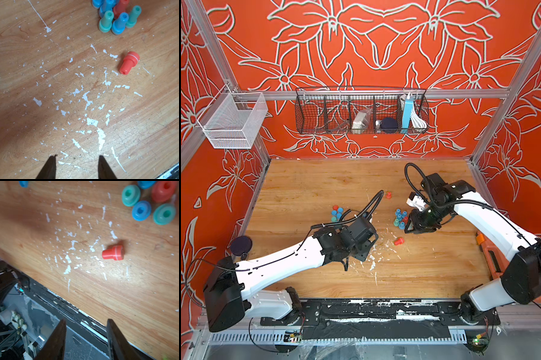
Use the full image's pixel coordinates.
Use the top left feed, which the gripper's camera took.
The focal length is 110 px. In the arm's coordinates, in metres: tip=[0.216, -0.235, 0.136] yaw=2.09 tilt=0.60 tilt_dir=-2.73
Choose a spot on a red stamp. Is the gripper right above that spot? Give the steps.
Red stamp: at (129, 63)
Spot straight below the gripper: (71, 134)
Error right in the image ~ 0.112 m
Error up in the image ~ 0.127 m
Image right, in the arm's axes = (cos(yaw), sin(yaw)) = (cos(2.09), sin(2.09)) = (-0.496, 0.868)
Image up, in the arm's axes = (-sin(yaw), cos(yaw)) = (-0.868, -0.496)
Move = error right * image right + error up * image up = 0.112 * (-0.496, 0.868) + 0.127 * (-0.868, -0.496) = (-0.166, 0.034) m
Goal = tip + move = (0.216, -0.235) + (-0.166, 0.034) = (0.050, -0.201) m
Length of the move = sqrt((-0.166)**2 + 0.034**2) = 0.169 m
Lined up (within 0.02 m)? 0.169 >= 0.02, so no
